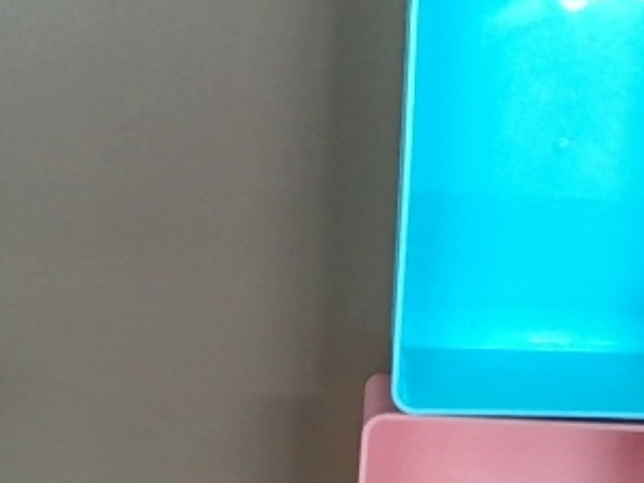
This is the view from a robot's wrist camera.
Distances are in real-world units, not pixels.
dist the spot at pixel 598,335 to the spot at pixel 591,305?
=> approx. 2.3cm
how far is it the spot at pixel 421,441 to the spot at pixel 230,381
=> approx. 14.9cm
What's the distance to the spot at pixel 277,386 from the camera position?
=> approx. 60.7cm
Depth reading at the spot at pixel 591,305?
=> approx. 59.8cm
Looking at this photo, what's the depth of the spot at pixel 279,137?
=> approx. 57.0cm
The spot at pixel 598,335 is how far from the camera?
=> approx. 60.3cm
